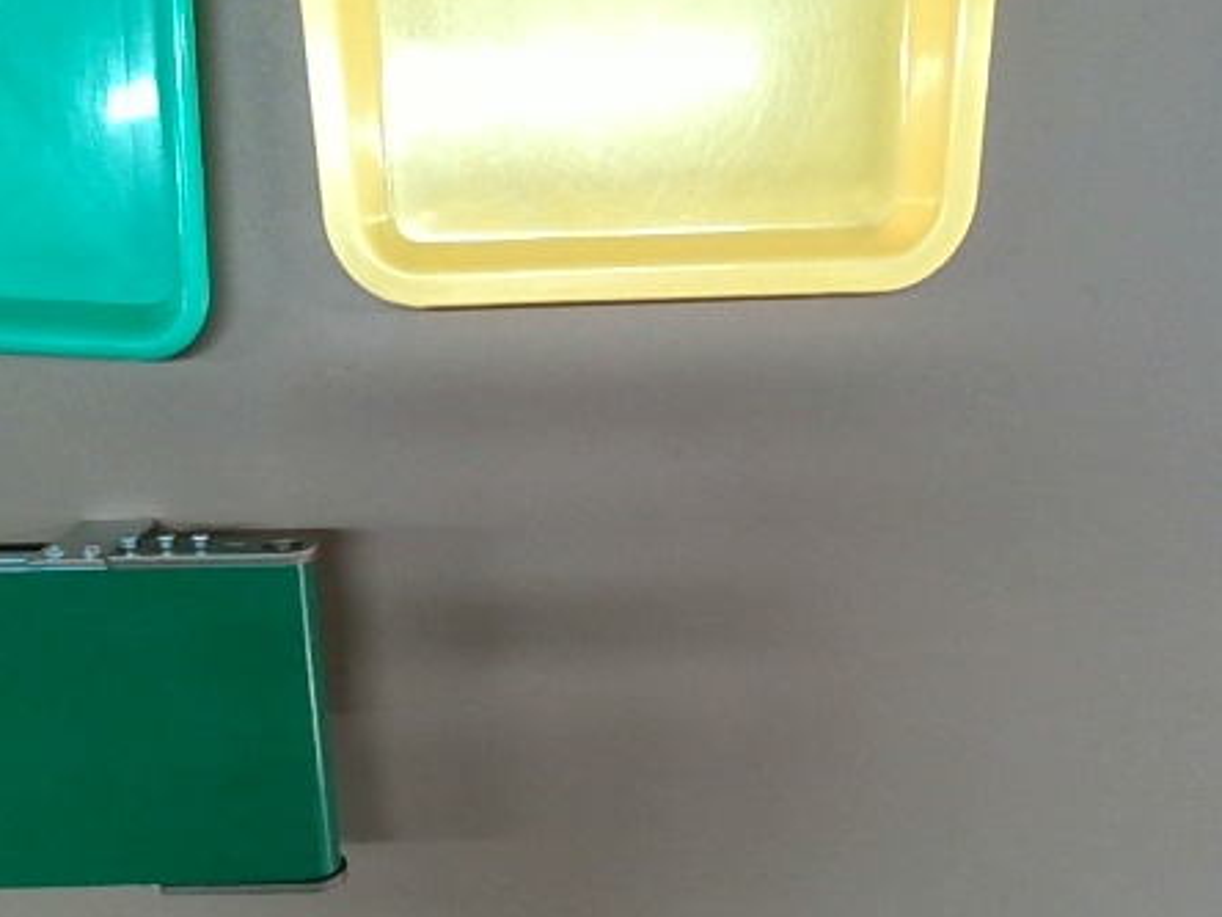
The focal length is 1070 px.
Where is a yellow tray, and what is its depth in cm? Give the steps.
Location: (554, 125)
Edge pixels: (317, 126), (981, 126)
Apparent size = 981 - 317 = 664 px
Physical size: about 26.3 cm
Depth = focal length * physical size / apparent size = 1070 * 26.3 / 664 = 42.4 cm
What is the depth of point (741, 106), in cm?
43.9
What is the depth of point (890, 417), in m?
0.49
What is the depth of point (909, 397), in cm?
48.4
